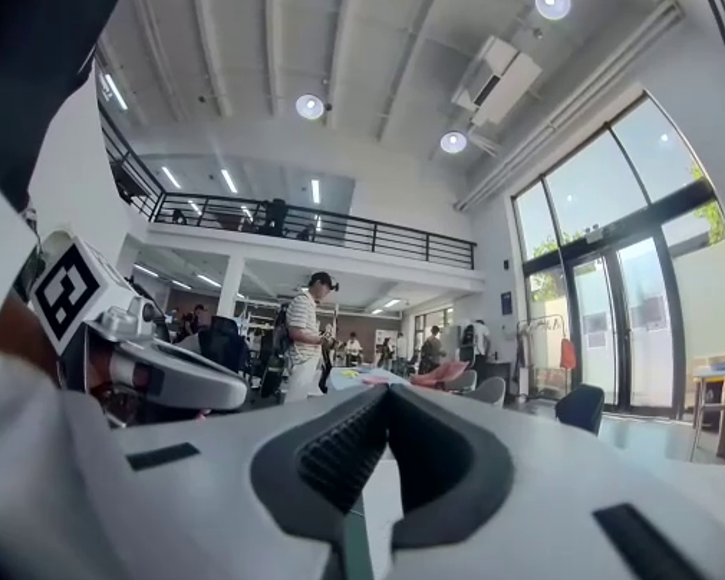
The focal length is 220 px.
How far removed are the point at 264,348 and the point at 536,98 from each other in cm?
743.8

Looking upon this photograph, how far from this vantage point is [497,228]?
4.38m

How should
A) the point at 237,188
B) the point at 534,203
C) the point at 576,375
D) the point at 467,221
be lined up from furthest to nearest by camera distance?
the point at 237,188 > the point at 467,221 > the point at 534,203 > the point at 576,375

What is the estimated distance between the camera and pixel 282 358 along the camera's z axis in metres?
1.98

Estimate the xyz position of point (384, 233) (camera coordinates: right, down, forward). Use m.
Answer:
(0.489, -1.327, 4.933)

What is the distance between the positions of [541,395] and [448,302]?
3.64 metres

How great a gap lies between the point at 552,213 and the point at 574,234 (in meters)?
0.72

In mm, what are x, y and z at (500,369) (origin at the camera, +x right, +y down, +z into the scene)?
(2708, 1645, 3694)

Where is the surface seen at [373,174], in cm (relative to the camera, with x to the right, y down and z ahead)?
(25.1, -309.0, 534.6)

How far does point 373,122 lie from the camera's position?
15.641ft

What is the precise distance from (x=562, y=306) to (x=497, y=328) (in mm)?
1450

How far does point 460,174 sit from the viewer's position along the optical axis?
224.30 inches

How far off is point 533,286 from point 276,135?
7.30m

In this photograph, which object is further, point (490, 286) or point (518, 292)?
point (490, 286)

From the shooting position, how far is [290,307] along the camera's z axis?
6.653 ft

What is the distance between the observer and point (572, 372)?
246.5cm

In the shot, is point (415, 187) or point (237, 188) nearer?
point (415, 187)

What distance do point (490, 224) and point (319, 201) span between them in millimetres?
5206

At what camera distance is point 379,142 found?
5.29 meters

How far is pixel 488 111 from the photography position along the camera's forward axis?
2.95m

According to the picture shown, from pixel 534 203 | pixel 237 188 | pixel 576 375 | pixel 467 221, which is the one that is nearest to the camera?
pixel 576 375

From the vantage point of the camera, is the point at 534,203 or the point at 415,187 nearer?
the point at 534,203

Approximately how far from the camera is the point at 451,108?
12.474 ft
